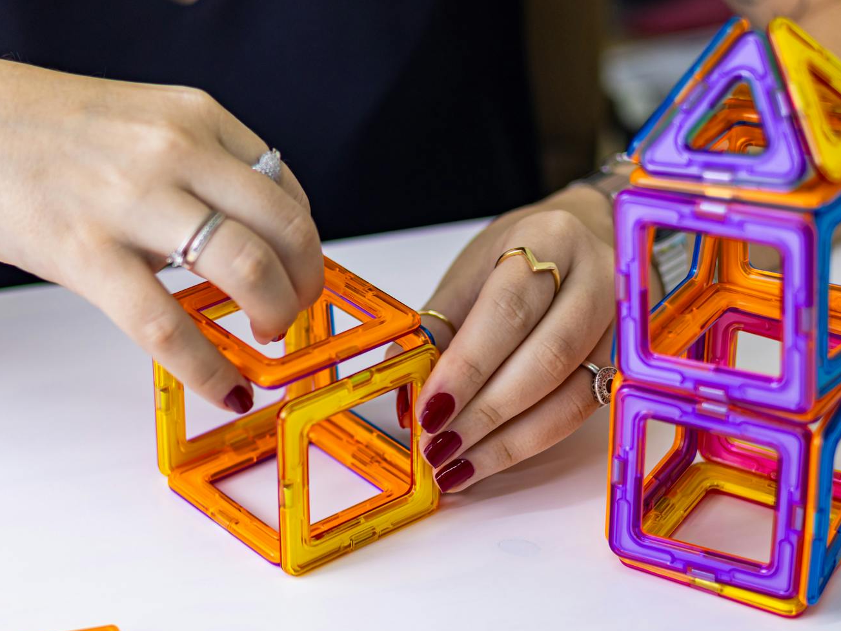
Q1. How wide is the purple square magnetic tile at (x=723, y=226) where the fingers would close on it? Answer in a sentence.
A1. I'd put it at 74 mm.

